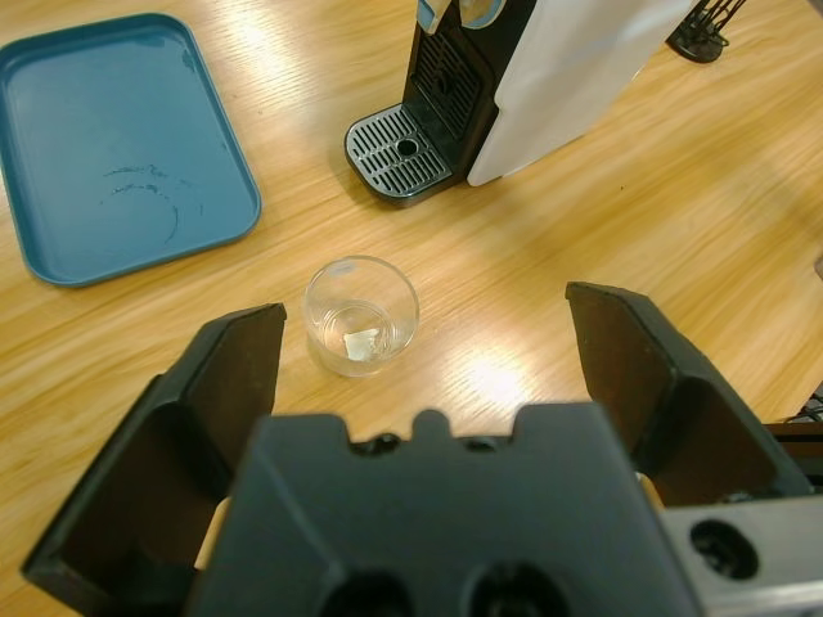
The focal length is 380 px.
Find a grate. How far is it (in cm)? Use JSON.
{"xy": [390, 151], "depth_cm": 33.7}
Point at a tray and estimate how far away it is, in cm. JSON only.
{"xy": [126, 174], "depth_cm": 30.5}
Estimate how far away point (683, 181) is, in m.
0.442
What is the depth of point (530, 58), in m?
0.235
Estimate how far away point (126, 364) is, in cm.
27.4
